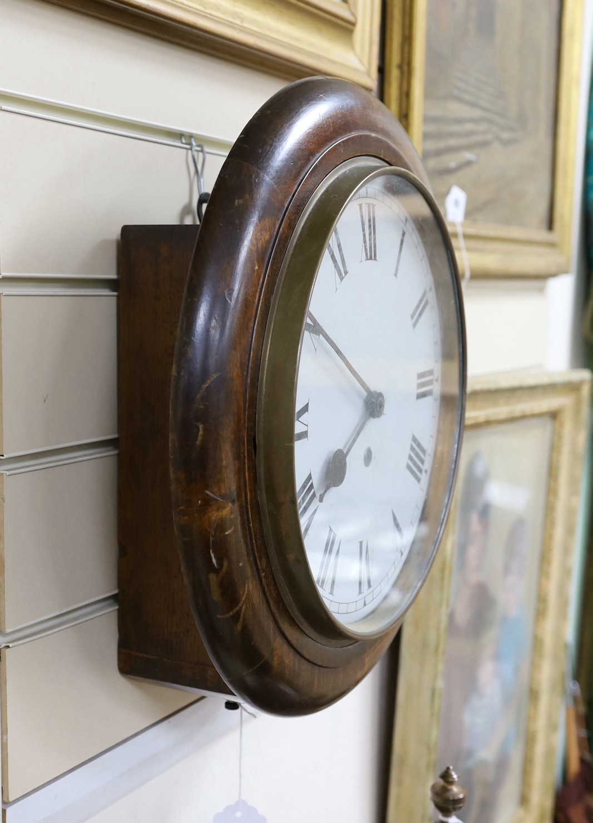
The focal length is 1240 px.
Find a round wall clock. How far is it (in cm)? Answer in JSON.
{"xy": [314, 399], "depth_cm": 72.2}
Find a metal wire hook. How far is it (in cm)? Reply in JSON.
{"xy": [198, 175], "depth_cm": 83.6}
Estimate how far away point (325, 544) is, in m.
0.75
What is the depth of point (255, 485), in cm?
67.4
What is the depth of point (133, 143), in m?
0.79
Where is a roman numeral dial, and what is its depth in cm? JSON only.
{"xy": [365, 405], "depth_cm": 78.2}
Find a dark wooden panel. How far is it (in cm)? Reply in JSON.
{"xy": [147, 466], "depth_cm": 77.8}
